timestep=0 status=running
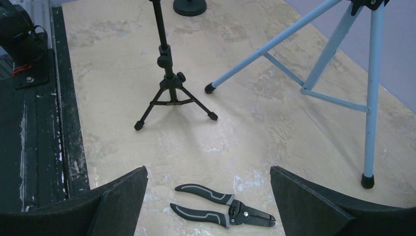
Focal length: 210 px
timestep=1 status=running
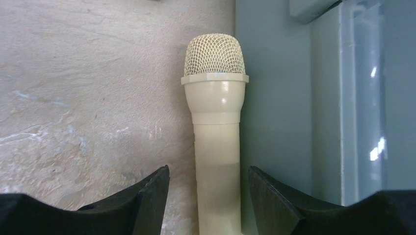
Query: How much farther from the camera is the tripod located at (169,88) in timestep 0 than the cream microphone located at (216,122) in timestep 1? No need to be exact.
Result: 26 centimetres
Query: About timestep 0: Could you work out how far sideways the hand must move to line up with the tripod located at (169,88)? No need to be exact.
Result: left by 8 centimetres
